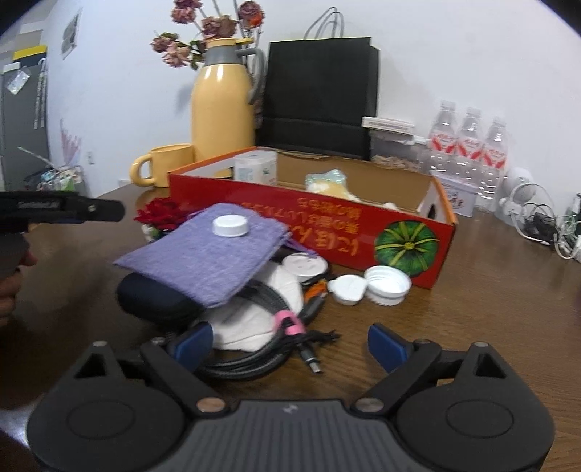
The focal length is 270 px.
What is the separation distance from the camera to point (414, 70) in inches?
18.16

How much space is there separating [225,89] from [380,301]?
0.48 m

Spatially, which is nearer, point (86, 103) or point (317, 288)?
point (317, 288)

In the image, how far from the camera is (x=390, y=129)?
0.43 metres

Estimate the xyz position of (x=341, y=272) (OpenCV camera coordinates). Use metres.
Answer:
(0.048, 0.010, 0.259)

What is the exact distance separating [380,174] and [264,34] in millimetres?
561

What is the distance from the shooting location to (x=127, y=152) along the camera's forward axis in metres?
1.04

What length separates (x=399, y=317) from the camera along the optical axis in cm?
20.9

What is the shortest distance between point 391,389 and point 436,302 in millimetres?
196

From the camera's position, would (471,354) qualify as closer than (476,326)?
Yes

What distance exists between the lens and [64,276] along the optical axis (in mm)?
229

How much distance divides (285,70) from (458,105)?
1.335 feet

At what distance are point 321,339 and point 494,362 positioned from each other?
11.4cm

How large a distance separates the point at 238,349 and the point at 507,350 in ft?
0.74

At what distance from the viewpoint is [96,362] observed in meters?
0.07

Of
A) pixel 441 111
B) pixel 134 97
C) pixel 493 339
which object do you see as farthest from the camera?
pixel 134 97

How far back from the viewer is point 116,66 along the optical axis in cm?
83.2

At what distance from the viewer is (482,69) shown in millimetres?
374

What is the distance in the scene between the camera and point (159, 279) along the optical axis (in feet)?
0.52

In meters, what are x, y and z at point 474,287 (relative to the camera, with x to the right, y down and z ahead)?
(0.202, 0.028, 0.249)

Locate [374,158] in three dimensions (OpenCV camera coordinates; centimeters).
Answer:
(16.7, -21.0, 50.2)

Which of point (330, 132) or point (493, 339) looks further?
point (330, 132)

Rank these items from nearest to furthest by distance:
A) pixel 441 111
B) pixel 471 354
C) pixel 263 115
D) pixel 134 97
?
1. pixel 471 354
2. pixel 441 111
3. pixel 263 115
4. pixel 134 97
